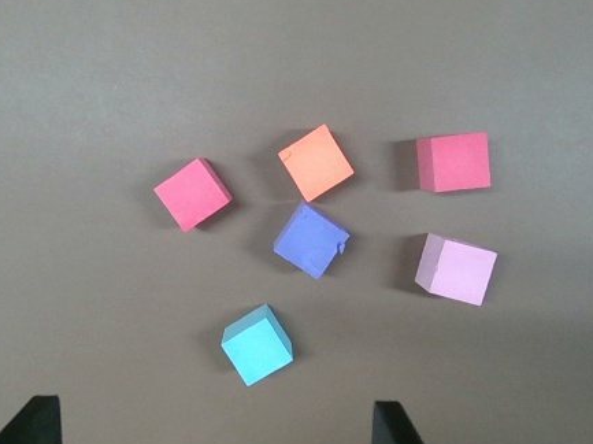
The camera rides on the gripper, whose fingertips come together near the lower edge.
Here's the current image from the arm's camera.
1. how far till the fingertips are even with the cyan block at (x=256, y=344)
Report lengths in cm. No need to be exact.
43 centimetres
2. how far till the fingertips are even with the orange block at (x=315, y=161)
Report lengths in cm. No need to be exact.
42 centimetres
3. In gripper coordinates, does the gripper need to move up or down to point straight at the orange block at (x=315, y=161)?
Up
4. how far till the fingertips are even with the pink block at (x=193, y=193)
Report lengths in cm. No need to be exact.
42 centimetres
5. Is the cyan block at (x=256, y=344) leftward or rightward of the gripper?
Right
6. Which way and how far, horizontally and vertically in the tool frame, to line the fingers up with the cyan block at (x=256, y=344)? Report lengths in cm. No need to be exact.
Right by 2 centimetres, down by 11 centimetres
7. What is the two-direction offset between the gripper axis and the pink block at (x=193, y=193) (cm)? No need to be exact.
Left by 5 centimetres, up by 6 centimetres
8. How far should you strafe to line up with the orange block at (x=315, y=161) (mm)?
Right by 79 millimetres
